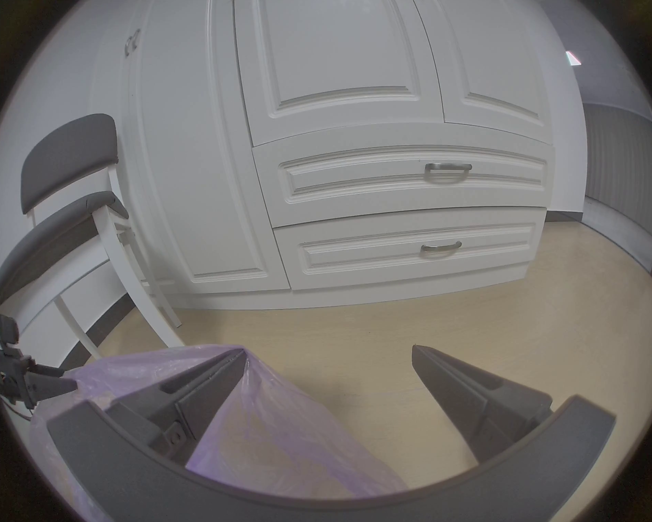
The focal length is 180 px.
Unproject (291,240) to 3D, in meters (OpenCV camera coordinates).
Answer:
(-0.080, -0.048, 0.414)

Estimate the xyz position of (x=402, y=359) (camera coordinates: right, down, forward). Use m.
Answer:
(0.164, 0.210, 0.333)

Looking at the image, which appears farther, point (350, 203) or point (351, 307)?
point (351, 307)

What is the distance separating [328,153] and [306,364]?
1.465 ft

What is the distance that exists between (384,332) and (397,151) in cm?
40.3

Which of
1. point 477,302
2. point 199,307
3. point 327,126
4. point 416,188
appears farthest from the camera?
point 199,307

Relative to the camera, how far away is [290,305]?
1.744 feet

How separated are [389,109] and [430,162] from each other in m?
0.13

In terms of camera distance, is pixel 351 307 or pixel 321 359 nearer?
pixel 321 359

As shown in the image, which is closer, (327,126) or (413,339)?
(327,126)

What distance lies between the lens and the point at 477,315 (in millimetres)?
373

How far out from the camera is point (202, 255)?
1.501ft

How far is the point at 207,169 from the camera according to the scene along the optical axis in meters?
0.34

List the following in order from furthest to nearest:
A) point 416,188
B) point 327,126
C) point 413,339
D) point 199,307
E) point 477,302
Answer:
point 199,307, point 477,302, point 413,339, point 416,188, point 327,126

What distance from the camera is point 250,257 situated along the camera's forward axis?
44.7cm

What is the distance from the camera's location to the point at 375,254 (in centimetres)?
41.5

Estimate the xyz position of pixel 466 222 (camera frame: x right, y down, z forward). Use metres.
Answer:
(0.338, -0.094, 0.352)

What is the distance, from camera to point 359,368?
337 millimetres

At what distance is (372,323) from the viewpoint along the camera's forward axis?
44.0 cm

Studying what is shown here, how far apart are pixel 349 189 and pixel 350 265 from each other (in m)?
0.18

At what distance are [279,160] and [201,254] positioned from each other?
35.2cm

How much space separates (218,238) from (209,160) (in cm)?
19.9

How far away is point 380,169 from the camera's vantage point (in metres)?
0.32
